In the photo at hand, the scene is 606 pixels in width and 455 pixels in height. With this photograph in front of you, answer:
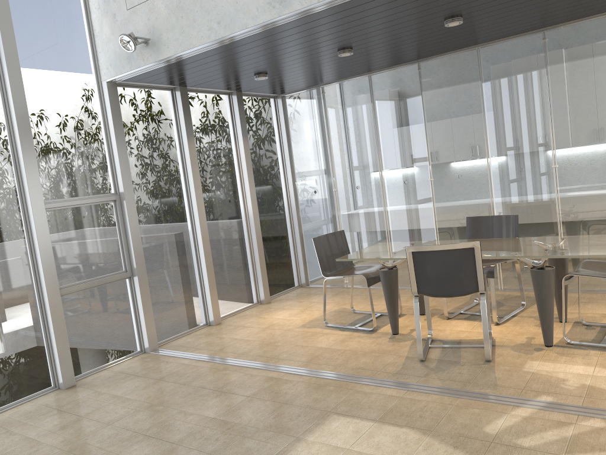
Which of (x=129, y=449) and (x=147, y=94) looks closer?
(x=129, y=449)

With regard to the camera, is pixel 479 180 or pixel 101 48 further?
pixel 479 180

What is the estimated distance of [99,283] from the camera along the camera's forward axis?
4.93 metres

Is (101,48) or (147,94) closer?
(101,48)

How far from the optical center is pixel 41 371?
4.48m

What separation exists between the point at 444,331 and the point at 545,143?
2253mm

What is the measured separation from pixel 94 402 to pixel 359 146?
421cm

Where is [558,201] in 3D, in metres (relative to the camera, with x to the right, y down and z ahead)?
(2.63, -0.27, 5.39)

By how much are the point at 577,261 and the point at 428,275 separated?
7.64 feet

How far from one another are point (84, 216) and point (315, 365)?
2528mm

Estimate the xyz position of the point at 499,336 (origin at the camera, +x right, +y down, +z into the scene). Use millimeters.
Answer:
(1665, 922, 4454)

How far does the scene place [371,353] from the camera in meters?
4.42

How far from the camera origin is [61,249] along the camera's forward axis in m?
4.68

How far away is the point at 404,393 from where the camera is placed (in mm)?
3585

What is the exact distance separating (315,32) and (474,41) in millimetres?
2014

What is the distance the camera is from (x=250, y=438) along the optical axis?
10.6 ft

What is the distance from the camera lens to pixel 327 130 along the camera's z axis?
686 cm

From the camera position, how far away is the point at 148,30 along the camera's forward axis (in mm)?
4564

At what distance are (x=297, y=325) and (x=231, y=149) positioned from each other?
2380 millimetres

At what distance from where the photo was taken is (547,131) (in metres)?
5.35

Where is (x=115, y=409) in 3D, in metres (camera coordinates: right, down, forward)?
(-1.42, 1.37, 3.96)

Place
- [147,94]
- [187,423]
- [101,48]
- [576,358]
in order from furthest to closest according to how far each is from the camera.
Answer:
[147,94] → [101,48] → [576,358] → [187,423]

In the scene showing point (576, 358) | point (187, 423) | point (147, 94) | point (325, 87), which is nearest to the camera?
point (187, 423)
